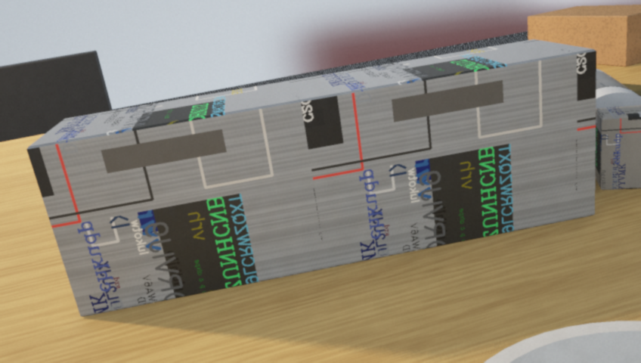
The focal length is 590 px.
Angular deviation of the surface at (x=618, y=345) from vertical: 21°
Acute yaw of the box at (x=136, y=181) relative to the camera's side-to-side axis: 8°
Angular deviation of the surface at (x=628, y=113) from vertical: 88°
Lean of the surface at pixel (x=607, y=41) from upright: 0°
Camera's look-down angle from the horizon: 19°
